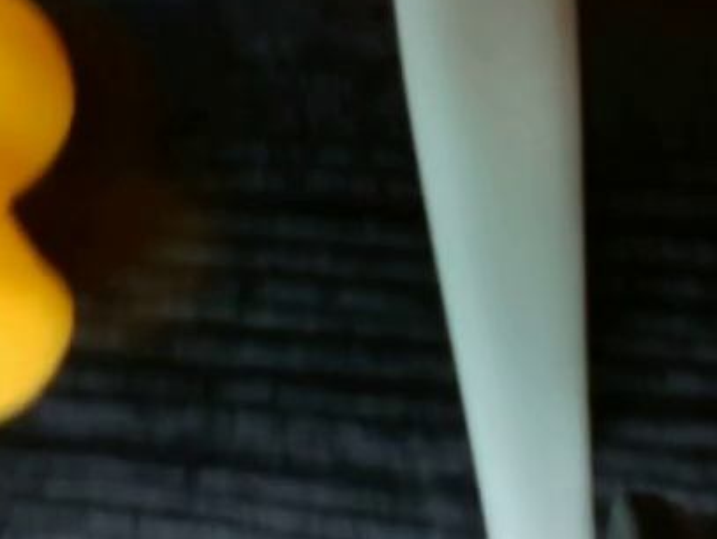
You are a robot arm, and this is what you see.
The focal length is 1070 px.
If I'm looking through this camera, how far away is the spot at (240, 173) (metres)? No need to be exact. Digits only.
0.16
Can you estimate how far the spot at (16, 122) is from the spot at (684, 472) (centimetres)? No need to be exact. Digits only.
10
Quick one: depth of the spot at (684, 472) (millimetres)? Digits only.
151
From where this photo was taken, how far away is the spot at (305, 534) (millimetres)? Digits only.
164
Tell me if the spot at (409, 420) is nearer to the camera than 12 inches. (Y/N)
Y
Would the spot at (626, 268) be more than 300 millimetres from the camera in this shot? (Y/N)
N
